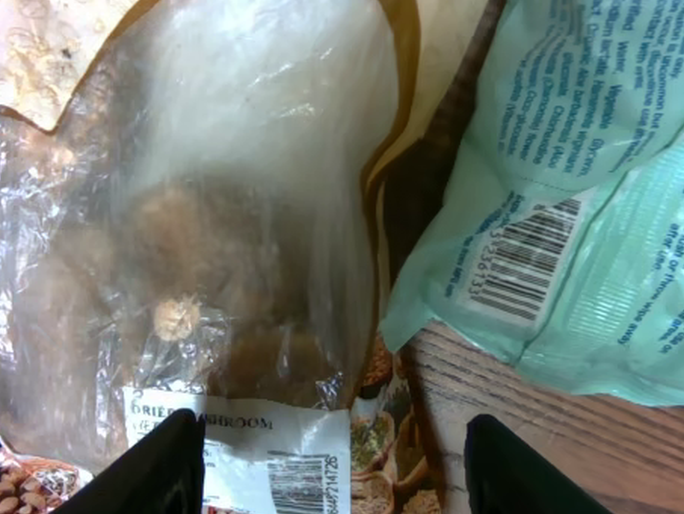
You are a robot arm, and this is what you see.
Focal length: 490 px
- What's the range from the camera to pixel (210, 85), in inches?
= 4.2
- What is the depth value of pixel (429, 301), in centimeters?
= 9.8
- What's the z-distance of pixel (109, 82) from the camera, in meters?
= 0.110
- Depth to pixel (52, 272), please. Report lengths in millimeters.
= 113
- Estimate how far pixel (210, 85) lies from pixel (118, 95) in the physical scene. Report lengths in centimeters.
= 2.2
